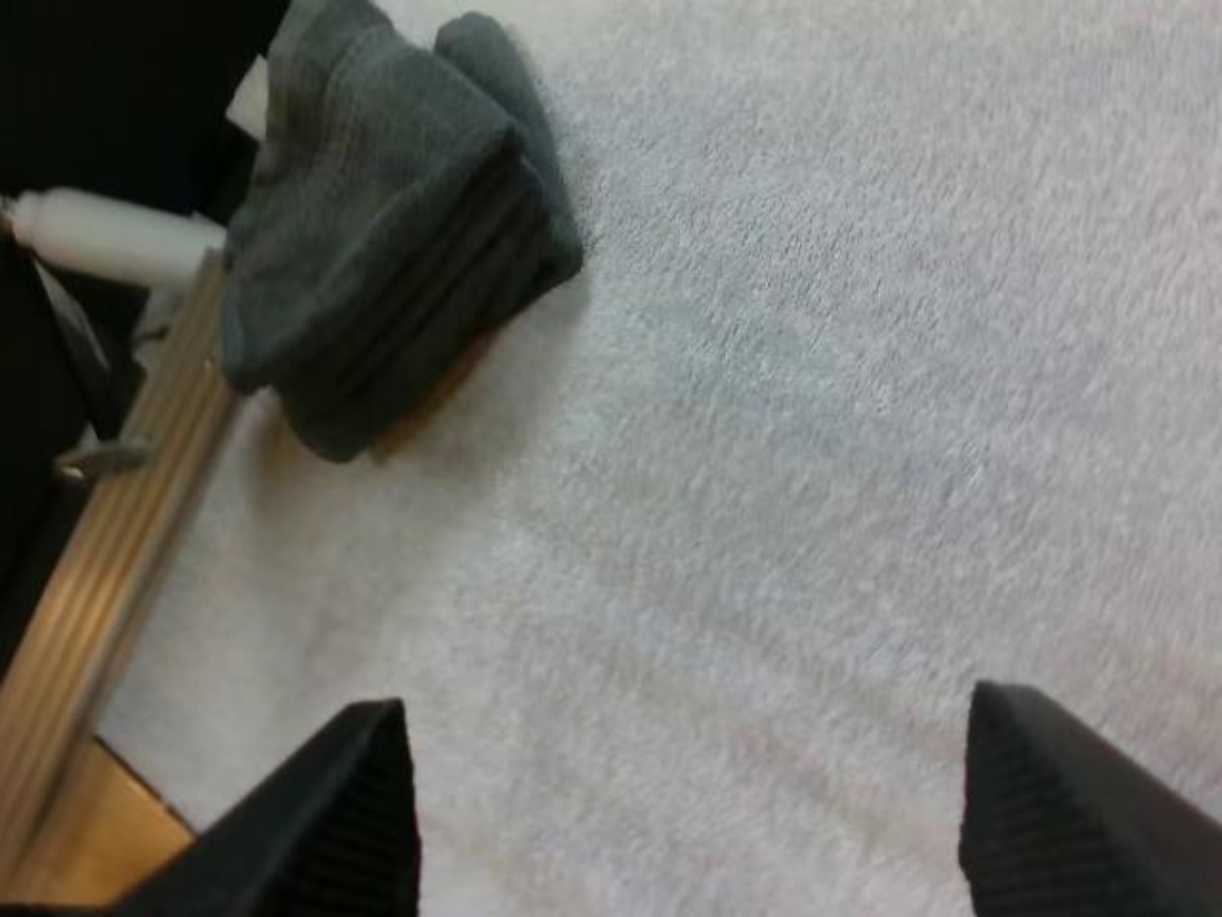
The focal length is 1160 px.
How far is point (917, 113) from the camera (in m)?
0.40
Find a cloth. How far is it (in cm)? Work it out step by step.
Location: (401, 224)
Edge pixels: (381, 432), (430, 53)
Apparent size = sqrt((430 - 381)^2 + (432 - 53)^2) = 382 px
Real size ≈ 16.6 cm
Distance from the camera = focal length * real size / apparent size = 1160 * 16.6 / 382 = 50.4 cm
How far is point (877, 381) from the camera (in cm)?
38.0
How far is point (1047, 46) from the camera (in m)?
0.37
